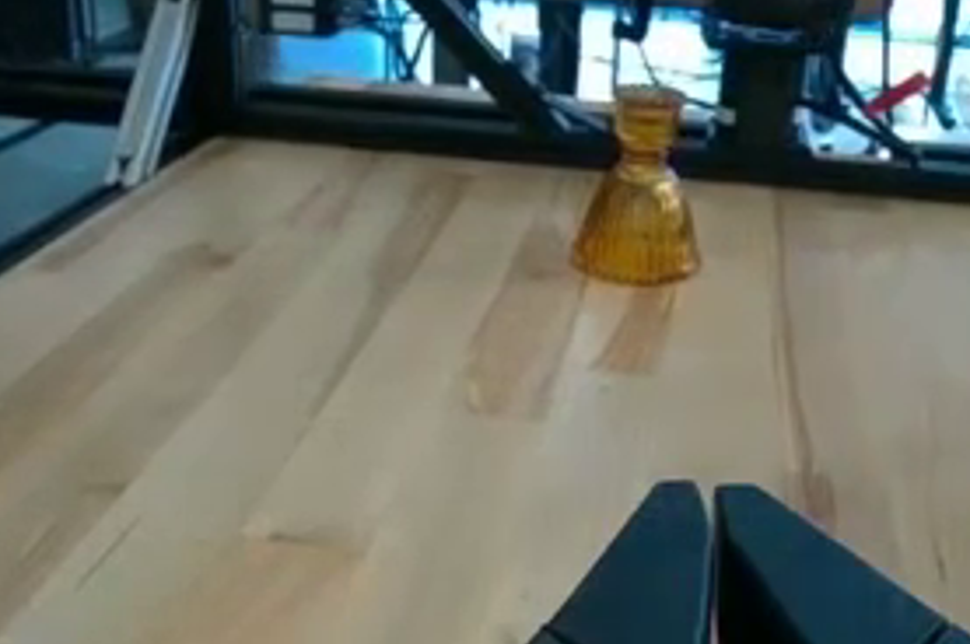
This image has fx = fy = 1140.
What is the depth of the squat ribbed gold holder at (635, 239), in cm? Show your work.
True span ≈ 9.9 cm
Edges: (635, 89), (635, 285)
Span in the image = 285 − 89 = 196 px
Depth = focal length × true span ÷ span in the image = 1140 × 9.9 ÷ 196 = 57.6 cm
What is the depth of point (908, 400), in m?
0.49
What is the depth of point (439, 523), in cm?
38.6
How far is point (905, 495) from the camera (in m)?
0.42
